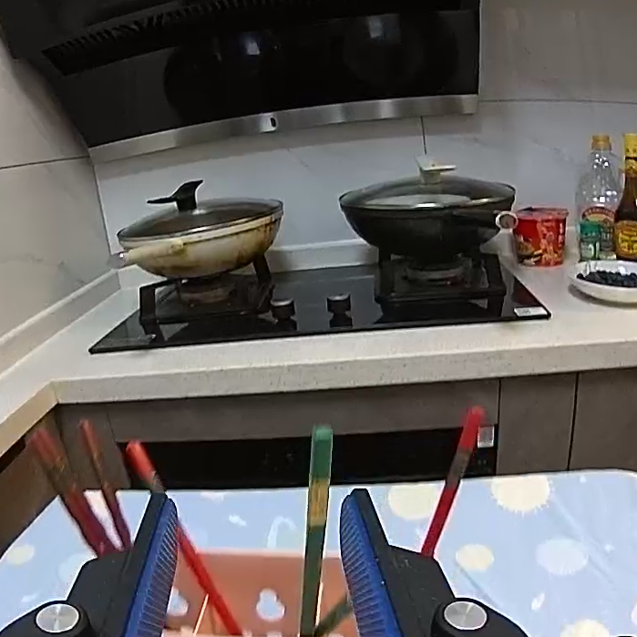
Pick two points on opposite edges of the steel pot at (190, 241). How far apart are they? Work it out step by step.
Actual span: about 24.0 cm
Edge pixels: (144, 218), (266, 251)
Span in the image = sqrt((266 - 144)^2 + (251 - 218)^2) = 126 px
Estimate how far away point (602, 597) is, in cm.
37.0
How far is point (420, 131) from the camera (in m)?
1.146
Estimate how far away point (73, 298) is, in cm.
119.3
